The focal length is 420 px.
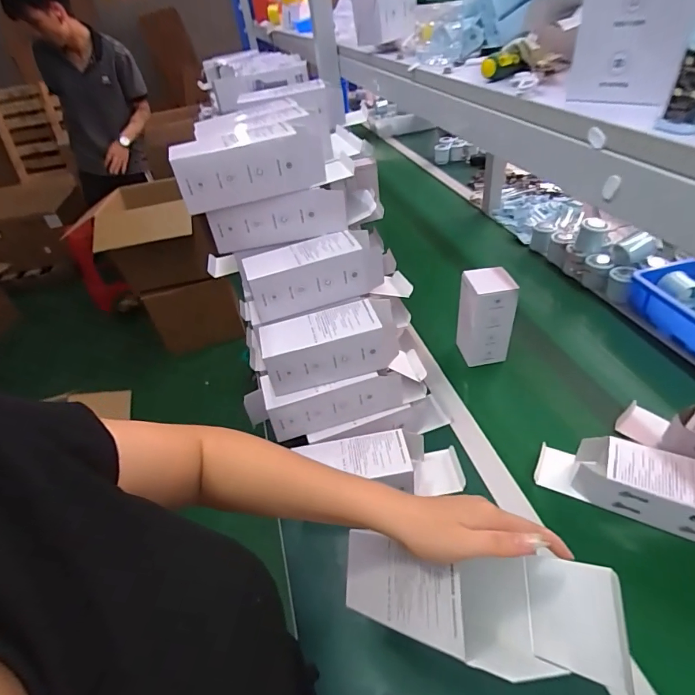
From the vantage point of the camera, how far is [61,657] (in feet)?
0.513

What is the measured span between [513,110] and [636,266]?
650 mm

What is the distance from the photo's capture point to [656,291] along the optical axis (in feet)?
2.590

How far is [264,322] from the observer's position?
590 millimetres

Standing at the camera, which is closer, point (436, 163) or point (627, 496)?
point (627, 496)

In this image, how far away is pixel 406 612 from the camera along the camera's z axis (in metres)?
0.338

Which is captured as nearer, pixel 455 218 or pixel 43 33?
pixel 455 218

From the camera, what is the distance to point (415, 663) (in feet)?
1.513

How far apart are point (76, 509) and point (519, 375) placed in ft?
2.629

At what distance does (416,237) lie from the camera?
1344 mm

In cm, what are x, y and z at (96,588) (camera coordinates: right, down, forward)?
(-11.4, 10.9, 18.9)

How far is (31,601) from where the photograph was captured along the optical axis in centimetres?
16.5

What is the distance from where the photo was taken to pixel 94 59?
76.63 inches

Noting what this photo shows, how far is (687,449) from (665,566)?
0.160m

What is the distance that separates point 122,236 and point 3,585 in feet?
5.840

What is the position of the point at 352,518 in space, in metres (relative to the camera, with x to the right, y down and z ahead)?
(0.004, 0.137, 0.334)

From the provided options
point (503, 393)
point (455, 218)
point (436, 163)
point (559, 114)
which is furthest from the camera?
point (436, 163)

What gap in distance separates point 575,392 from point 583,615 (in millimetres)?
570

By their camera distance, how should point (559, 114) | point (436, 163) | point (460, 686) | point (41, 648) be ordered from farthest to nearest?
point (436, 163)
point (460, 686)
point (559, 114)
point (41, 648)

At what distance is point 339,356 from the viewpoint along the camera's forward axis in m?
0.557

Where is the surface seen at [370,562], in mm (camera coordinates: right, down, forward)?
(22, 205, 397)

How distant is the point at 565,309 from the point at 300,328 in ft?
2.036

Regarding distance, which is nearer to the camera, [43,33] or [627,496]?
[627,496]
